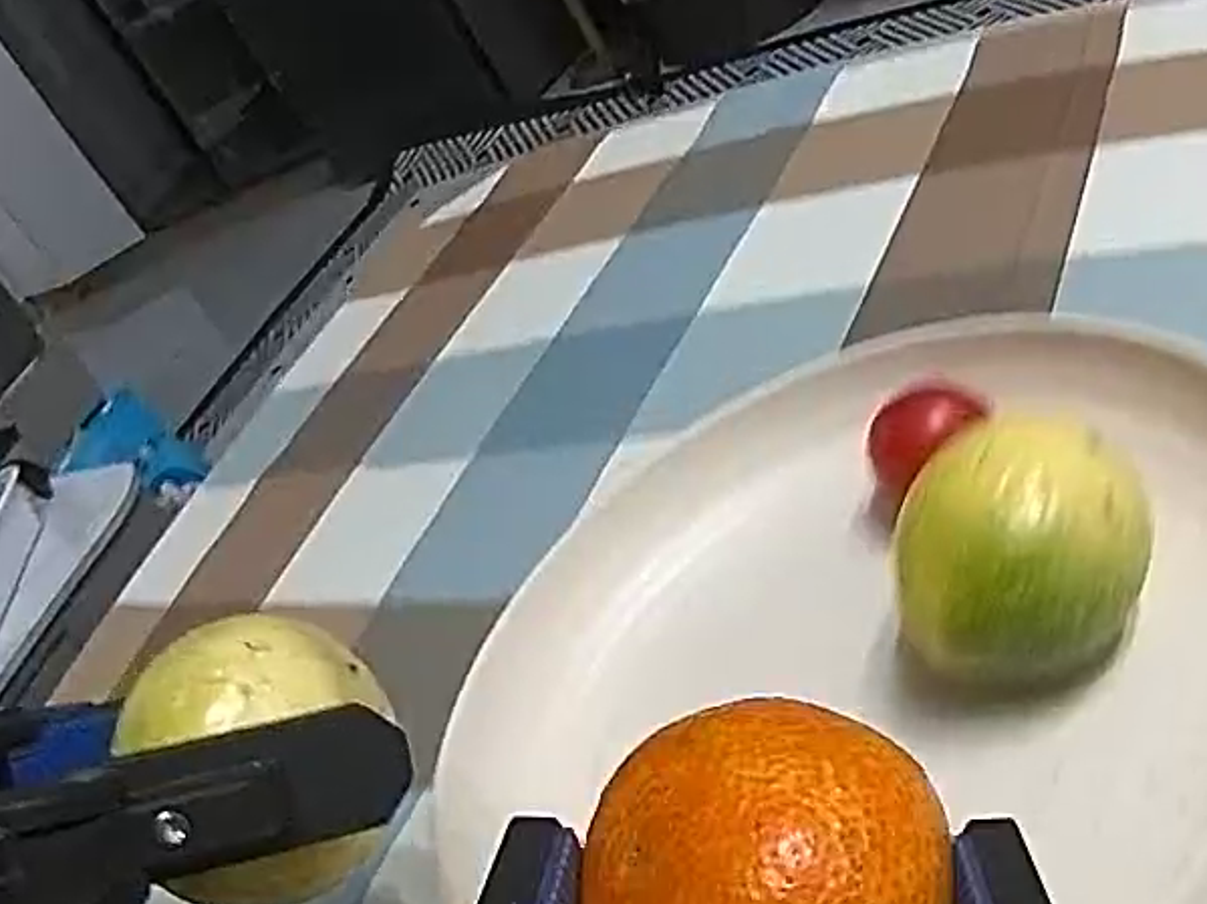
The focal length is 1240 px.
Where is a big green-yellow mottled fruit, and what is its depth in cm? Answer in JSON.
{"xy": [1020, 546], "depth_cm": 21.1}
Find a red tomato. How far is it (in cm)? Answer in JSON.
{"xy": [919, 409], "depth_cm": 27.1}
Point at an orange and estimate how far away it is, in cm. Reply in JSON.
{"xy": [762, 882], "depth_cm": 10.5}
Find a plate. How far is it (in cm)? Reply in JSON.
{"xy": [1177, 792], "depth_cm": 21.0}
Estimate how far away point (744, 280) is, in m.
0.418
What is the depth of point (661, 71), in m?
2.005
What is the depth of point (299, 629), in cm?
19.1
